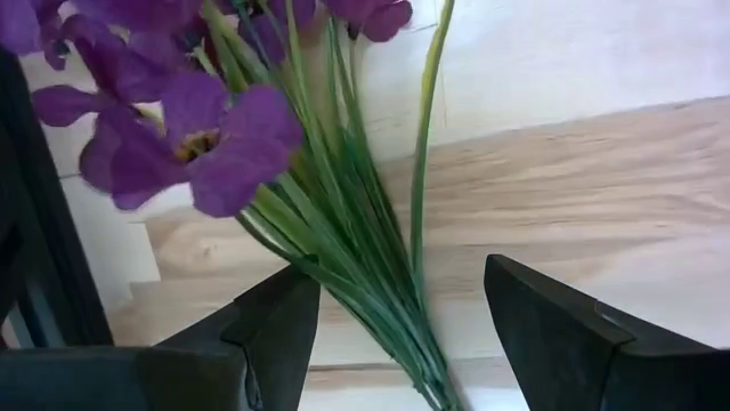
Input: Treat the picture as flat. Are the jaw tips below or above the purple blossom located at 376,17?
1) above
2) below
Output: 2
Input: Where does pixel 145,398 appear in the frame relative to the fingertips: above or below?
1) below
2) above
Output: 1
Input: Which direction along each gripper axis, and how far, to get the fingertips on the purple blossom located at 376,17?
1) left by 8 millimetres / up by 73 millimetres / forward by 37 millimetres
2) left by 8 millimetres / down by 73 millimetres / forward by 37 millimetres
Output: 1
